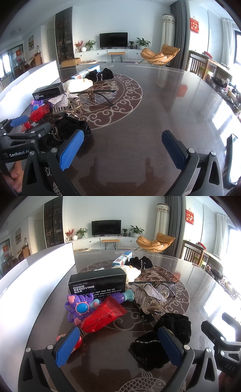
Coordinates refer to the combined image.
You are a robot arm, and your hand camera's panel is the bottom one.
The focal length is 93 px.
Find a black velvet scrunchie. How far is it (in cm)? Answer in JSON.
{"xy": [175, 324], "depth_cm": 13.0}
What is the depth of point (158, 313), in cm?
17.0
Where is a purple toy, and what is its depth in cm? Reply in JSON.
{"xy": [78, 307], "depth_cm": 15.9}
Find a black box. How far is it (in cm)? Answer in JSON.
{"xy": [98, 282], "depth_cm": 18.1}
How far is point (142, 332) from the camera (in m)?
0.166
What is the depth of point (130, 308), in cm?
20.9
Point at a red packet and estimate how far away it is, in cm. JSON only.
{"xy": [104, 316], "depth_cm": 14.7}
